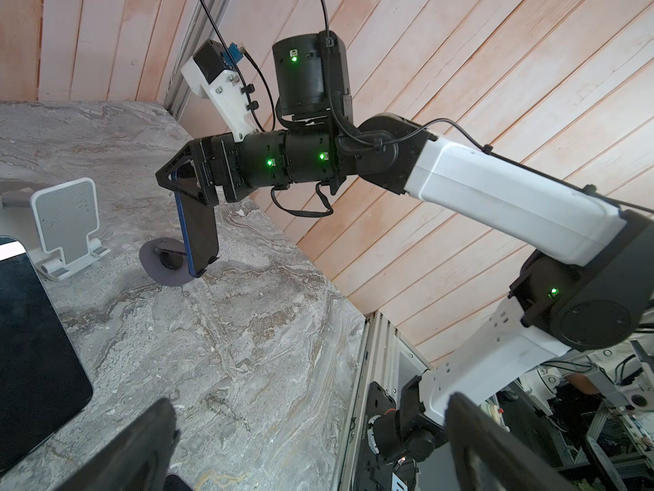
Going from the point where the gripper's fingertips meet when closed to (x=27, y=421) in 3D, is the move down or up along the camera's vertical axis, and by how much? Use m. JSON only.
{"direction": "down", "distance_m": 0.069}

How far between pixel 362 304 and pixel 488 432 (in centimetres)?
72.0

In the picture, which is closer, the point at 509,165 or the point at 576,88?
the point at 509,165

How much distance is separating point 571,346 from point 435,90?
0.465 metres

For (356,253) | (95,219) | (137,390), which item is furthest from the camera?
(356,253)

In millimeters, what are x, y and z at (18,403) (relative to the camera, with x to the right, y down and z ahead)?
(-226, 108, 183)

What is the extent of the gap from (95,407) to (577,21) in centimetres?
83.6

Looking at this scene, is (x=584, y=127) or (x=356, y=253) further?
(x=356, y=253)

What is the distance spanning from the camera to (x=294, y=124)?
0.957 ft

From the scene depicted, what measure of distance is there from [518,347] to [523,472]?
12.86 inches

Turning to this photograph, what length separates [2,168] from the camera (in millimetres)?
327

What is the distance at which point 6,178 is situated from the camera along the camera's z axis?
325mm

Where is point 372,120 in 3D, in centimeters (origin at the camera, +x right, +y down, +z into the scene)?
(4.3, -11.2, 27.0)

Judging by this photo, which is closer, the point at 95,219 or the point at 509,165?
the point at 509,165

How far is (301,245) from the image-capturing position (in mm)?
756

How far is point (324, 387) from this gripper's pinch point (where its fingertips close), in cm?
43.4

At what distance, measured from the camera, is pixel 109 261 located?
35.3 cm

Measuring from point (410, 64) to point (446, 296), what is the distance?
1.629ft

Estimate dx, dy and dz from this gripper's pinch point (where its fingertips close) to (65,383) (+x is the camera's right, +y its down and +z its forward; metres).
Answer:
(-0.209, 0.052, 0.117)

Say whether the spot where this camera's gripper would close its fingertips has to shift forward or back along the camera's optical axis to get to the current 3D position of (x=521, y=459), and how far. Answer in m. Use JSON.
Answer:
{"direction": "back", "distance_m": 0.026}

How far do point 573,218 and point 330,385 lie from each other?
1.353ft

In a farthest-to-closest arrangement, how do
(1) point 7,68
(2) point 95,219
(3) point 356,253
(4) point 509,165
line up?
1. (3) point 356,253
2. (1) point 7,68
3. (2) point 95,219
4. (4) point 509,165

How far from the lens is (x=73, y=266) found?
1.024ft

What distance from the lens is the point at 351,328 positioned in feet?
2.100

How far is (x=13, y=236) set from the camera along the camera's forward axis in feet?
0.963

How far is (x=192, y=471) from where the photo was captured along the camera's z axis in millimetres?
288

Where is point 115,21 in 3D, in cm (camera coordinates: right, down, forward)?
(-35.9, -35.6, 45.4)
